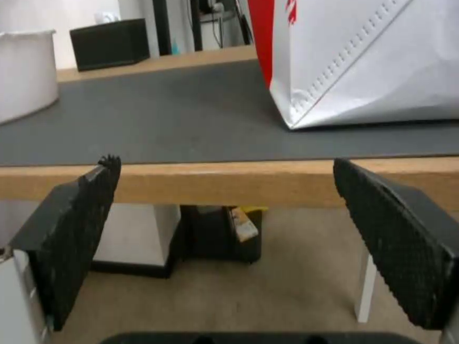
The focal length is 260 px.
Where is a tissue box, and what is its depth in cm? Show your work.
Location: (110, 43)
Opposite edges: (73, 50), (147, 39)
Apparent span = sqrt((147 - 73)**2 + (50 - 39)**2) = 75 px
Physical span ~ 23.2 cm
Depth = focal length * physical span / apparent span = 260 * 23.2 / 75 = 80.4 cm
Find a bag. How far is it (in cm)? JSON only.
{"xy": [365, 50], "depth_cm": 20.8}
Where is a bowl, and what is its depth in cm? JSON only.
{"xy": [1, 76], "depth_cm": 37.1}
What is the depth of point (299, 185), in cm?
20.7
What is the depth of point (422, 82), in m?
0.21
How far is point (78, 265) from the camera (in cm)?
8.8
